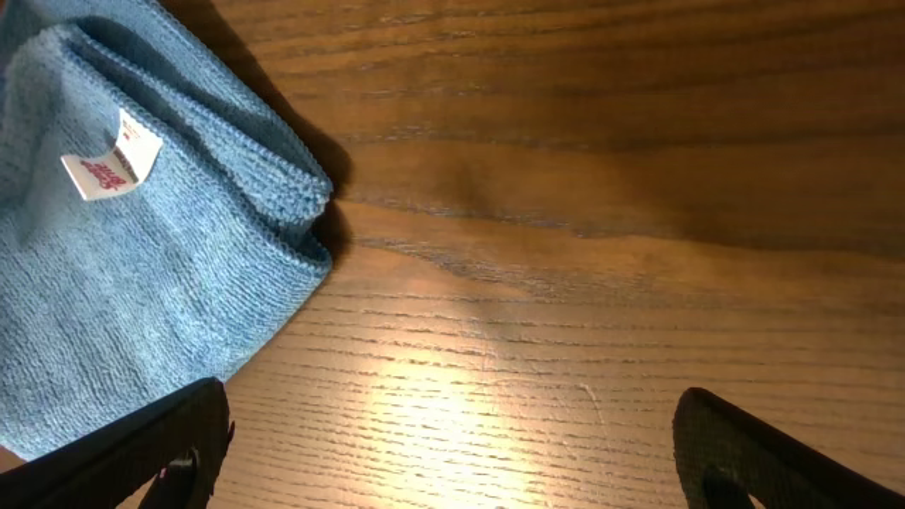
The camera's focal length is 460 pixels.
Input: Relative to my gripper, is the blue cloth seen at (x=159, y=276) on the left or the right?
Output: left
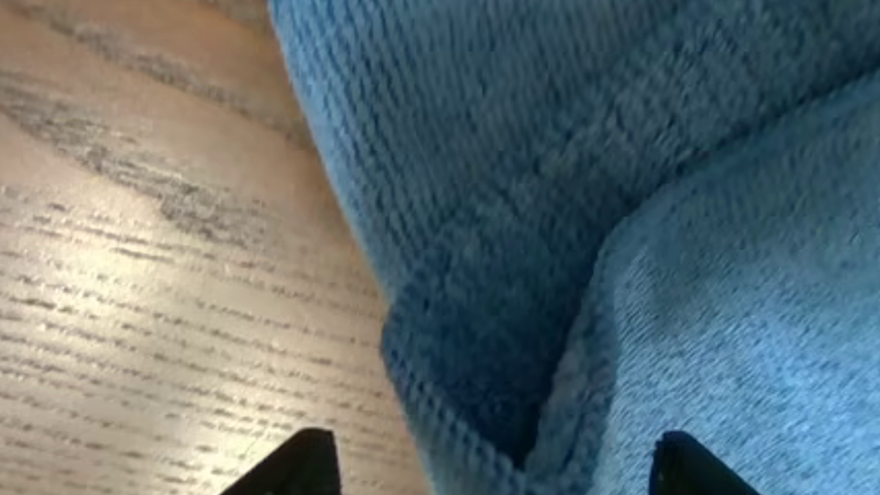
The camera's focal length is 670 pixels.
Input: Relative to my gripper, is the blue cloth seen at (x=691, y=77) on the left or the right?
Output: right
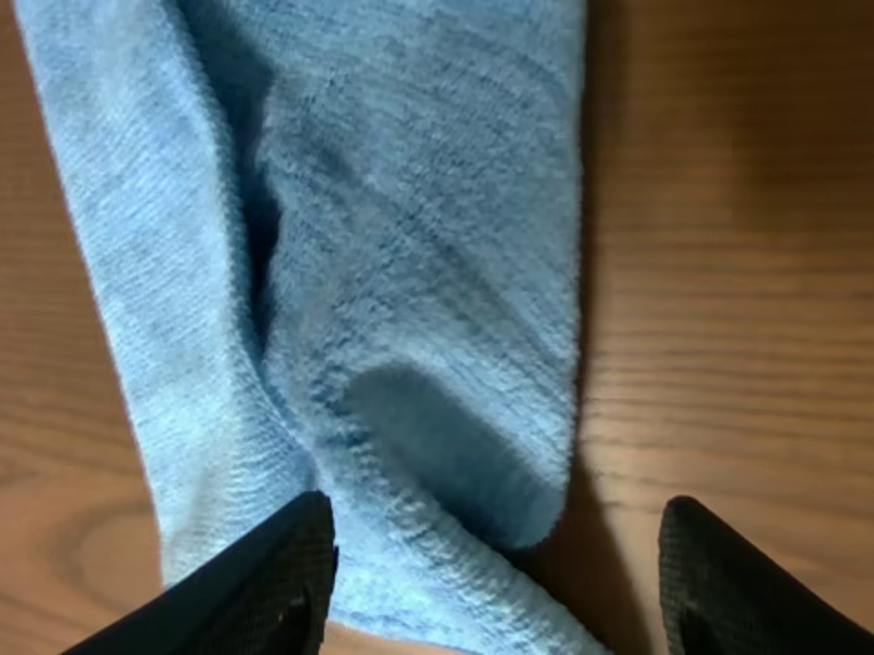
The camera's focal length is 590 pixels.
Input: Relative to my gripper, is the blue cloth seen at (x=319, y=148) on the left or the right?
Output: left
